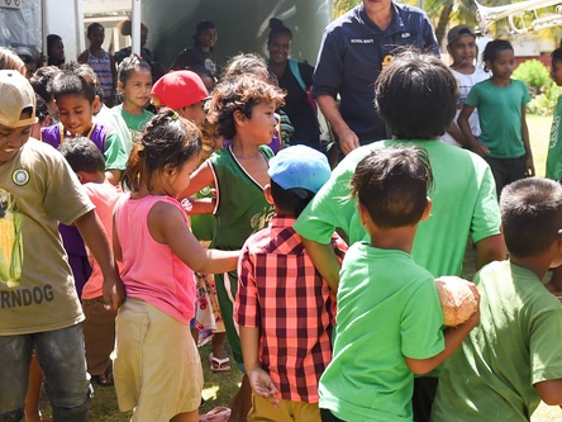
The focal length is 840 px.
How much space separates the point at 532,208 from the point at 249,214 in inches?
55.6

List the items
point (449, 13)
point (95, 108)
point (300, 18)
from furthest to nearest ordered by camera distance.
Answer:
1. point (449, 13)
2. point (300, 18)
3. point (95, 108)

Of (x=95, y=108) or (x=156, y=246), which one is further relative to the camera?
(x=95, y=108)

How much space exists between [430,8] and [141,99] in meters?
18.9

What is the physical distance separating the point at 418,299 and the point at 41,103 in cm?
288

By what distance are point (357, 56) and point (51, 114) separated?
6.44 feet

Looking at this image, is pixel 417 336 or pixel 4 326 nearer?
pixel 417 336

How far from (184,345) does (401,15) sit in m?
2.40

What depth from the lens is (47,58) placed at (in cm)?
831

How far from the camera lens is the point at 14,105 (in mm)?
2911

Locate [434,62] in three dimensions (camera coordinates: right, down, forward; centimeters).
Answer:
(49, -48, 279)

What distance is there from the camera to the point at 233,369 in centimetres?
475

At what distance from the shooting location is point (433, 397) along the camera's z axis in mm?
2658

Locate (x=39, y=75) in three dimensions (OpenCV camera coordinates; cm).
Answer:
(-149, -84, 506)

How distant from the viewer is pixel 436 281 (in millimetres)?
2388

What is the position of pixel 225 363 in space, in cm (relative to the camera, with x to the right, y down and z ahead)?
(-31, 84, 476)

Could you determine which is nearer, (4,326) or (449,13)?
(4,326)

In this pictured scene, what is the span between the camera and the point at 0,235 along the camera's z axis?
121 inches

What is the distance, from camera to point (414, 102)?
9.00 ft

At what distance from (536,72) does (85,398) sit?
2217cm

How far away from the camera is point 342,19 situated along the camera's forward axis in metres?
4.76

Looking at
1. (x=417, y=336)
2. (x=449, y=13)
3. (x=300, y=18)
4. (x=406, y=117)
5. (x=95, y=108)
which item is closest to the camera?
(x=417, y=336)

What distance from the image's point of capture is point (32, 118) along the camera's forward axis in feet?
9.80
